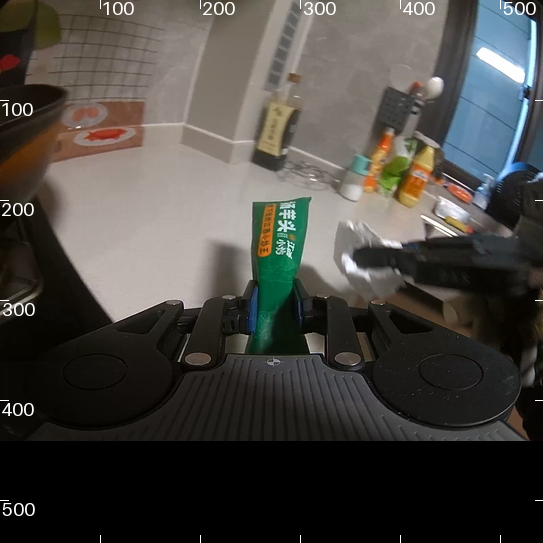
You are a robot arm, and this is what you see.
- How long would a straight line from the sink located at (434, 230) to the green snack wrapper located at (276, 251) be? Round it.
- 35 in
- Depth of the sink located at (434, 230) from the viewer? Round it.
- 31 in
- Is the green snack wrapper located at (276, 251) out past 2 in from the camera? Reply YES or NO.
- YES
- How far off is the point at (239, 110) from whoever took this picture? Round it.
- 23 in
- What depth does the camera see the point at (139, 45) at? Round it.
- 16 in
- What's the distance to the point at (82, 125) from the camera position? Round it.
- 16 in
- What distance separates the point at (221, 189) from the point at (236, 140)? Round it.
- 8 in
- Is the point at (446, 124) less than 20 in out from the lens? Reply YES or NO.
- NO
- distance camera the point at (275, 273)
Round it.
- 5 in
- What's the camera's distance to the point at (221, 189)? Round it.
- 19 in
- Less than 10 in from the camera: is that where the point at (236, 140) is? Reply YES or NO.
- NO
